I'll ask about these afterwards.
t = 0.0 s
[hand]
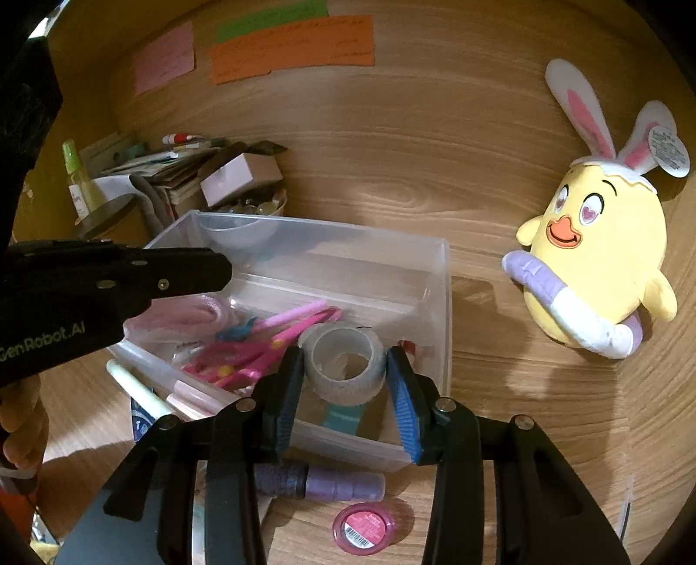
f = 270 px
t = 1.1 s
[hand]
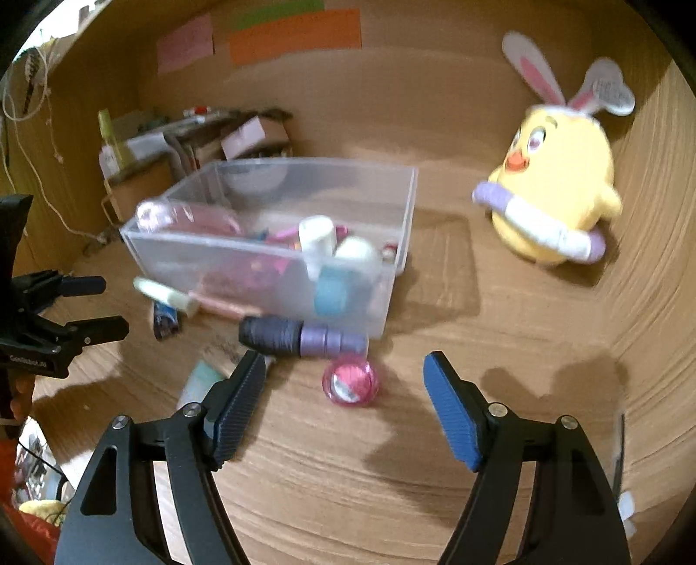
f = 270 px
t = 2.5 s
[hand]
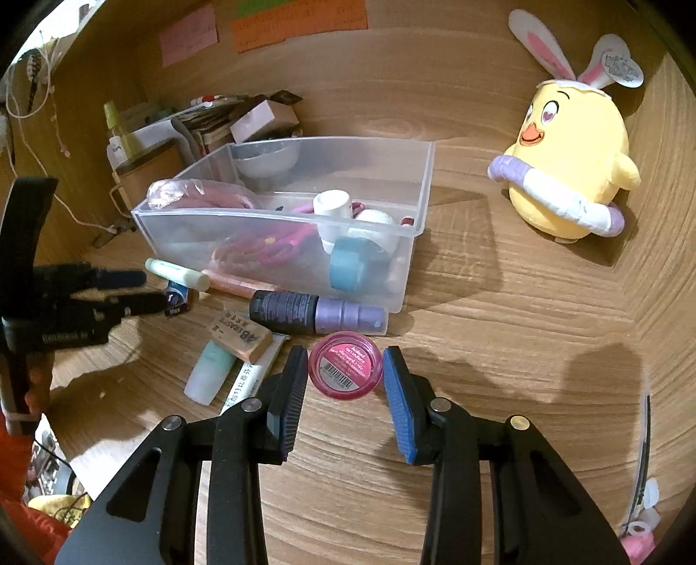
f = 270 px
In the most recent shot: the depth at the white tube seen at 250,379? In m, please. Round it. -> Depth: 0.14 m.
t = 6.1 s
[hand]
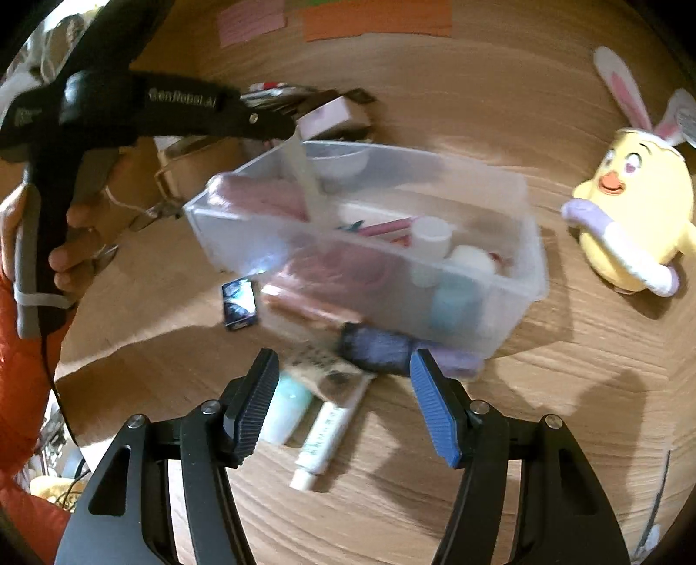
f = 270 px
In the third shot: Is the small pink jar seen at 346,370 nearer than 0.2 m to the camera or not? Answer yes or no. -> Yes.
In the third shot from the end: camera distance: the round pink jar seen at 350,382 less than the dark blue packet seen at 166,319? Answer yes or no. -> Yes.
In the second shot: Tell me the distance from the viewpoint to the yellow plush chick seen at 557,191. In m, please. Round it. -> Its depth is about 0.17 m.
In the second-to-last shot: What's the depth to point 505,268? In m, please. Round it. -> About 0.20 m from the camera.
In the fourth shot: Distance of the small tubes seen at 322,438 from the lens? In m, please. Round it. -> Depth: 0.12 m.
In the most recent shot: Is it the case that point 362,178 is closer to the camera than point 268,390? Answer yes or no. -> No.
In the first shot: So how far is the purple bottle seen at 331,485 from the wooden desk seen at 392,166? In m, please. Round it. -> Around 0.30 m.
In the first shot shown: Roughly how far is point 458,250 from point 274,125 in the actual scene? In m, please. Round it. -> roughly 0.27 m
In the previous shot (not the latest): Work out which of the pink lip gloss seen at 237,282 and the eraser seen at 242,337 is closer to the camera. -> The closer one is the eraser.
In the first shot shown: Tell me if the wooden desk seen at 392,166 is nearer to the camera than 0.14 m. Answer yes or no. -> No.
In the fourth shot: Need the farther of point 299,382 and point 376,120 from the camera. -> Probably point 376,120.
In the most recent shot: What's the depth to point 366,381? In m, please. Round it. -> 0.15 m.
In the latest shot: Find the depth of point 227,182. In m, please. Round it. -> About 0.17 m.
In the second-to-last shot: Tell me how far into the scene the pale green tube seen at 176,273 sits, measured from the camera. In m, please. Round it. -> It's 0.20 m away.
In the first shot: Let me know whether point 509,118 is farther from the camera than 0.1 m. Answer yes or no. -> Yes.
